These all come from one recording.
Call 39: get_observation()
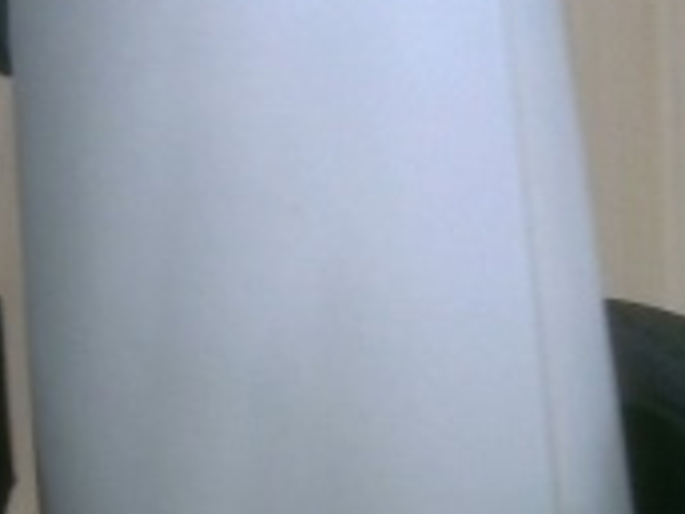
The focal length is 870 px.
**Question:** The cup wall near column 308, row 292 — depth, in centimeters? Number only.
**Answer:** 6.9

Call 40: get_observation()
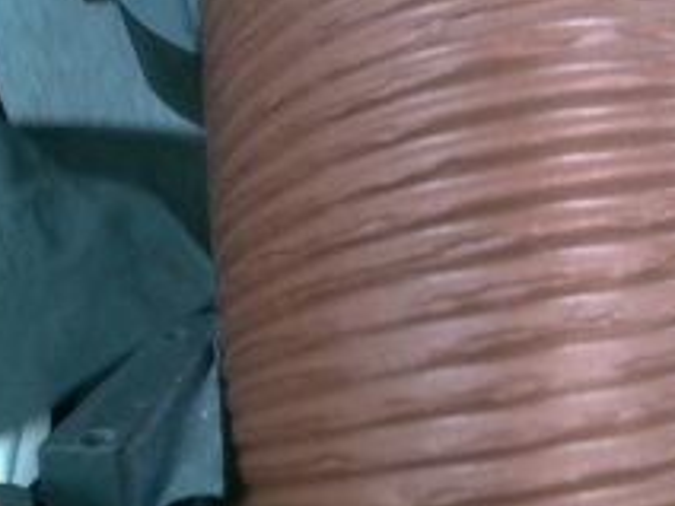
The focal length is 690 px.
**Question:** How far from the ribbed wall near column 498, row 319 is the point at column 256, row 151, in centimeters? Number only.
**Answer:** 3.1

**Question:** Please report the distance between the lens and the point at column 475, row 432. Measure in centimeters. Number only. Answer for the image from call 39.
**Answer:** 7.1

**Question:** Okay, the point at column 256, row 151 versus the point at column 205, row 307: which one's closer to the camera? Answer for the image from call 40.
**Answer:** point at column 256, row 151

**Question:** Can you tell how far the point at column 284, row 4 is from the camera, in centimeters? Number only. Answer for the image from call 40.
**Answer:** 7.0

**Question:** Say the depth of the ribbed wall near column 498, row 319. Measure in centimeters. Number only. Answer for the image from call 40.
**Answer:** 5.8

